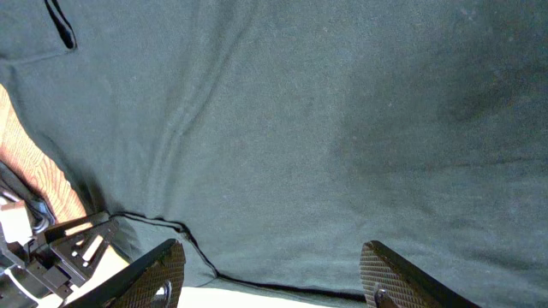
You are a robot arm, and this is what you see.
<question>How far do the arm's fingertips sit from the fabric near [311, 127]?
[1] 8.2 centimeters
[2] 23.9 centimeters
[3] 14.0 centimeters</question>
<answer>3</answer>
